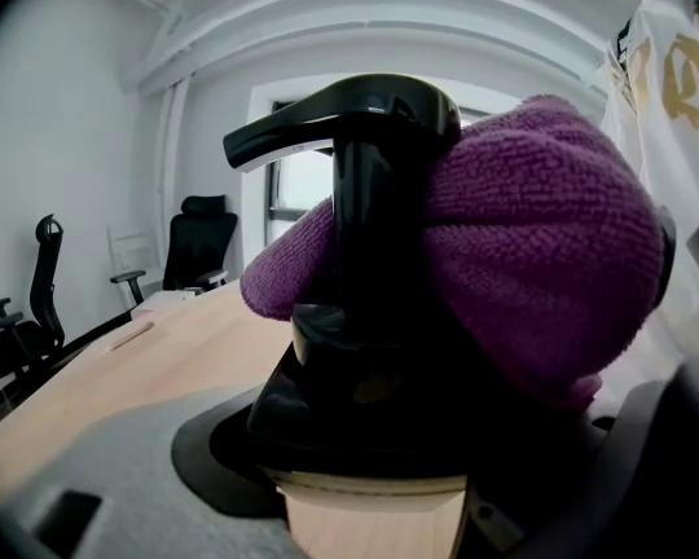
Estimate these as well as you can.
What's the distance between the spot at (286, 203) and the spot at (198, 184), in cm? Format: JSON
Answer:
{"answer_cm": 73.0}
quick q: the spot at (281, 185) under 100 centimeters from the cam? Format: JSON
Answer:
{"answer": false}
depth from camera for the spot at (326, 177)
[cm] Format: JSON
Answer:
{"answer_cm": 135.0}
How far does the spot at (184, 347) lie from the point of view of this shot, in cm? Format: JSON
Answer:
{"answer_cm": 28.5}
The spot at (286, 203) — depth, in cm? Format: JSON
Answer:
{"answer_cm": 148.5}
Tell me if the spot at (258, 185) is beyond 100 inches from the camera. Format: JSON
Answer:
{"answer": false}
